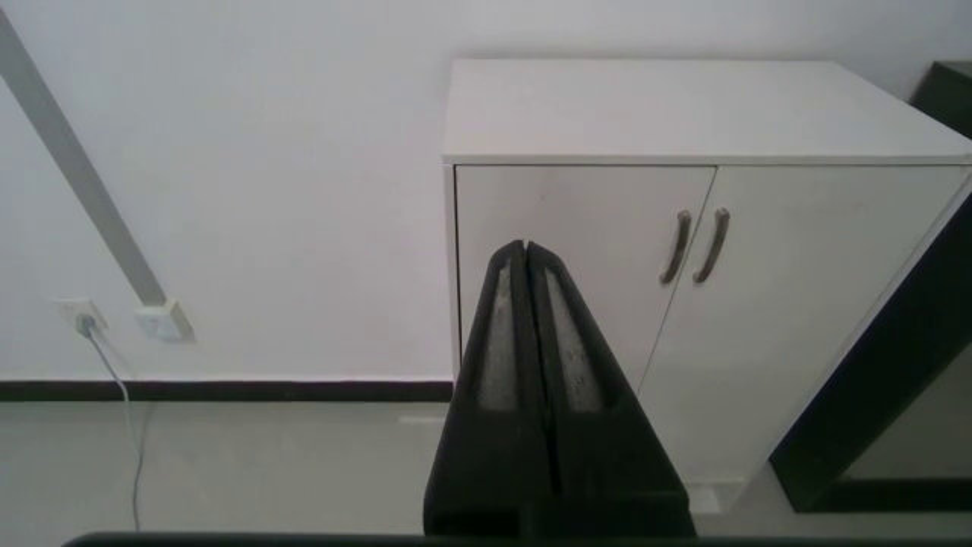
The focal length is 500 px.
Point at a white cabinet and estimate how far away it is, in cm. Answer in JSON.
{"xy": [669, 113], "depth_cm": 51.8}
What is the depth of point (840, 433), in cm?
82.1
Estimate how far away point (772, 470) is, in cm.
105.6
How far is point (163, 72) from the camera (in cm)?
66.0
